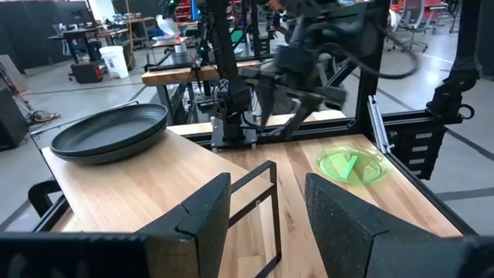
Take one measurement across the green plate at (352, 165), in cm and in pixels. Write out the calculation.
Real size ≈ 15.7 cm
Edges: (317, 158), (387, 172)
Apparent size = √((387 − 317)² + (172 − 158)²) = 71 px
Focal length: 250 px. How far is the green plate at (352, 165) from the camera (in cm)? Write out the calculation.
Distance from the camera = focal length × real size / apparent size = 250 × 15.7 / 71 = 55.3 cm
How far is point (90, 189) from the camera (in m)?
0.34
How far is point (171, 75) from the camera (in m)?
1.56
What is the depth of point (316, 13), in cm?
38.7
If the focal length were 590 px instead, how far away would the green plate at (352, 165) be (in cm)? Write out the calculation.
Distance from the camera = focal length × real size / apparent size = 590 × 15.7 / 71 = 130.5 cm
